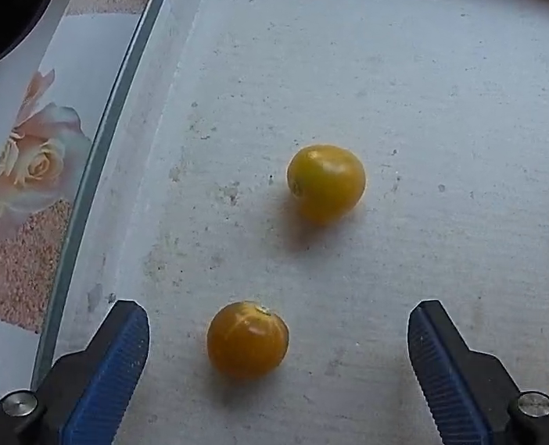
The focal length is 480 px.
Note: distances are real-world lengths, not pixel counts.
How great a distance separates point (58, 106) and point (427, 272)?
5.63 inches

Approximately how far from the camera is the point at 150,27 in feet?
0.441

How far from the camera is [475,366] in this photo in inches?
3.43

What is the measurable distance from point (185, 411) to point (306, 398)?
3.5cm

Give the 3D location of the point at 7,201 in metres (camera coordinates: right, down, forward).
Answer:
(-0.098, -0.006, 0.158)

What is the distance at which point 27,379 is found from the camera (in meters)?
0.141

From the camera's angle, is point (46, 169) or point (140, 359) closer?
point (140, 359)

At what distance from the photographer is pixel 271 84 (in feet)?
0.520

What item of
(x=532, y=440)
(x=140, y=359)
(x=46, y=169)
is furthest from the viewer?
(x=46, y=169)

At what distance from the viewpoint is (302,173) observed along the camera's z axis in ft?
0.427

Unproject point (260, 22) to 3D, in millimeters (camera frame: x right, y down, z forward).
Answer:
(-5, -73, 166)

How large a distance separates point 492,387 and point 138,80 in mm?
122

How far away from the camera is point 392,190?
0.478ft

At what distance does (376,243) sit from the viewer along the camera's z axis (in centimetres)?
14.2

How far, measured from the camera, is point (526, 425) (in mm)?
69

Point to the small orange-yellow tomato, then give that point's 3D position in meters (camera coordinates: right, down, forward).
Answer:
(248,339), at (-0.007, 0.029, 0.119)

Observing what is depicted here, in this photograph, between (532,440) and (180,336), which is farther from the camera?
(180,336)

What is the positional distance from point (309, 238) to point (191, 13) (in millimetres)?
93
